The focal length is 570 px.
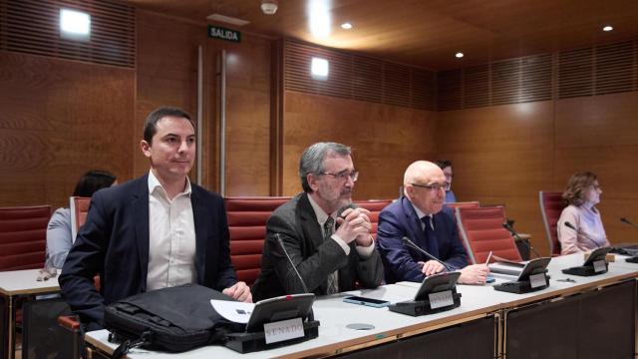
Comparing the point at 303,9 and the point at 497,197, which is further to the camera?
the point at 497,197

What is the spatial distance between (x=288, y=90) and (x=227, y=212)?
4.53 m

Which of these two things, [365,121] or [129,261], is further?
[365,121]

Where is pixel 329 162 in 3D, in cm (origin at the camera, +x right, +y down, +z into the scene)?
(4, -7, 236)

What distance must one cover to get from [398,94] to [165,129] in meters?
6.87

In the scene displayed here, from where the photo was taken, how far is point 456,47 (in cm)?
761

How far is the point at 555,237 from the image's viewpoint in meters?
4.98

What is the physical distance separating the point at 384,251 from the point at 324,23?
13.8 feet

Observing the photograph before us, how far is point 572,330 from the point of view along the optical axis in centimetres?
259

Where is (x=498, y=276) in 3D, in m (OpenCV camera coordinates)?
(0.87, 0.47, 2.74)

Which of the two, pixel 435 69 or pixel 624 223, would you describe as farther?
pixel 435 69

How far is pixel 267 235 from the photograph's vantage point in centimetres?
236

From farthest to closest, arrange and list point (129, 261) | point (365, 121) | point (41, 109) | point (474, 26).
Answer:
point (365, 121), point (474, 26), point (41, 109), point (129, 261)

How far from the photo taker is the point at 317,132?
752cm

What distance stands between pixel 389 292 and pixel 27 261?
248cm

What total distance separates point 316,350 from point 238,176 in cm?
543

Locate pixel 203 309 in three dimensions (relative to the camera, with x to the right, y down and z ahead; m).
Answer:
(-0.32, 0.36, 1.57)

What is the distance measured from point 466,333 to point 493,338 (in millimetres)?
193

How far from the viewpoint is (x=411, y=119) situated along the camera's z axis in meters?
8.81

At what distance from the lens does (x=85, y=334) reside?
1.64 meters

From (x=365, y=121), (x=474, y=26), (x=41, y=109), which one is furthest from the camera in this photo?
(x=365, y=121)

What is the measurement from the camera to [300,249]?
7.57 feet

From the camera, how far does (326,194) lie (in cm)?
236
